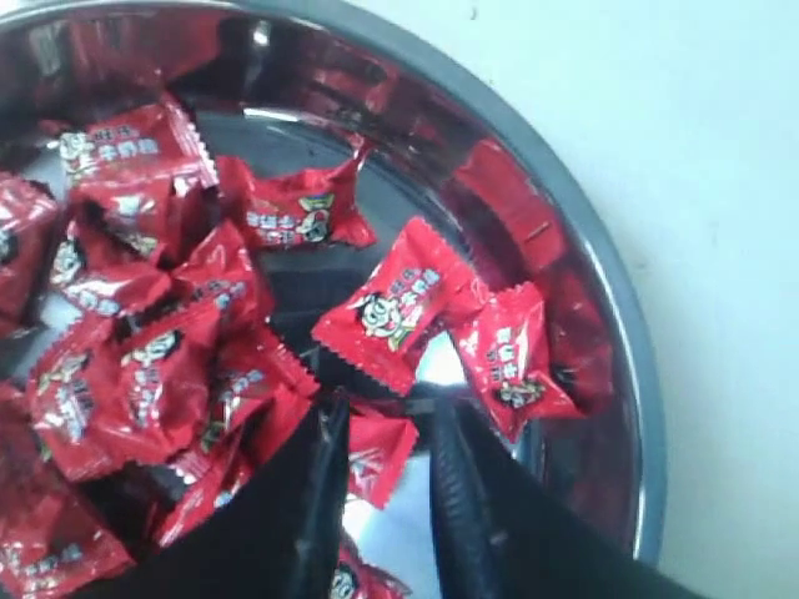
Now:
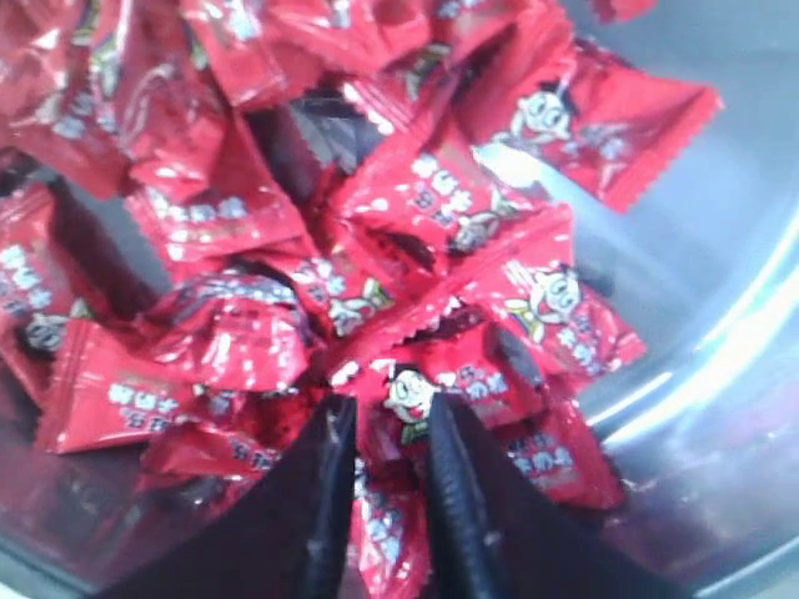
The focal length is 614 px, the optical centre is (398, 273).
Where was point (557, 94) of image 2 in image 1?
hidden
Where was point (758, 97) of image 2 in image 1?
hidden
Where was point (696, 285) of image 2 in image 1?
hidden
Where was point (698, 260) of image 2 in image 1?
hidden
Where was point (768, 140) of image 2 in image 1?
hidden
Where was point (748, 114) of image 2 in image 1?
hidden
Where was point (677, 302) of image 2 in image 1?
hidden
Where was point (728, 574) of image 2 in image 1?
out of view
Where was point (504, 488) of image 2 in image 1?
on the gripper
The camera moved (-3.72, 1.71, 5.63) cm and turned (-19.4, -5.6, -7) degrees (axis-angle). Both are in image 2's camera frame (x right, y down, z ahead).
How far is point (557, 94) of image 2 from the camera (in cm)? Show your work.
Match in image 1: hidden, so can't triangulate
Estimated depth ≈ 11.2 cm
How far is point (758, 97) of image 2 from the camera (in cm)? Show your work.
Match in image 1: hidden, so can't triangulate
Estimated depth ≈ 12.5 cm
